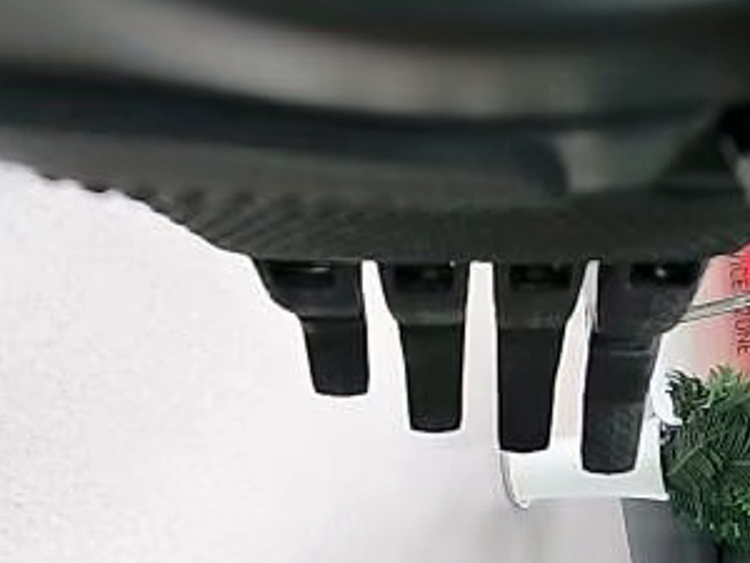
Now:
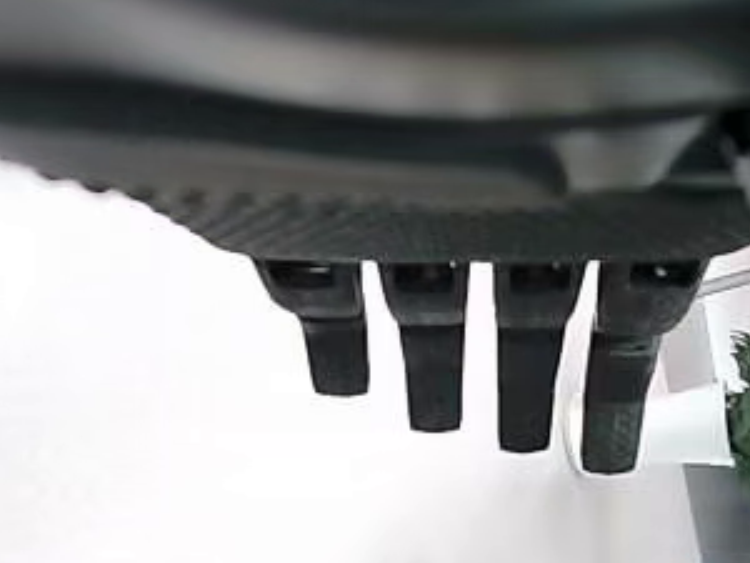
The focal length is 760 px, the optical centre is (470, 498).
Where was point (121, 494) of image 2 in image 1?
[21, 530]
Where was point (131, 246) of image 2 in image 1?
[44, 268]
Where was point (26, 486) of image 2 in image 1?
out of view
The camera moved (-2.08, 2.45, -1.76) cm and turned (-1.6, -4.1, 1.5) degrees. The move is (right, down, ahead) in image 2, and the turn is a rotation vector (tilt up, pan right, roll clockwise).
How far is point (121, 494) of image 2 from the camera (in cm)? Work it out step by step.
Same point in image 1: (21, 530)
Lens distortion: small
Without the rotation = (21, 530) rotated by (1.6, 4.1, -1.5) degrees = (93, 519)
Disparity in x = 93 − 121 = -28 px
Pixels from centre = 93 − 470 = -377 px
Depth = (focal length × move right − pixels from centre × move ahead) ÷ disparity = (760 × (-2.08) − (-377) × (-1.76)) ÷ (-28) = (-1580.8 − 663.52) ÷ (-28) = -2244.32 ÷ (-28) = 80.2 cm
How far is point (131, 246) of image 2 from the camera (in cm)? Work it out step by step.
Same point in image 1: (44, 268)
Lens distortion: small
Without the rotation = (44, 268) rotated by (1.6, 4.1, -1.5) degrees = (104, 264)
Disparity in x = 104 − 131 = -27 px
Pixels from centre = 104 − 470 = -366 px
Depth = (focal length × move right − pixels from centre × move ahead) ÷ disparity = (760 × (-2.08) − (-366) × (-1.76)) ÷ (-27) = (-1580.8 − 644.16) ÷ (-27) = -2224.96 ÷ (-27) = 82.4 cm
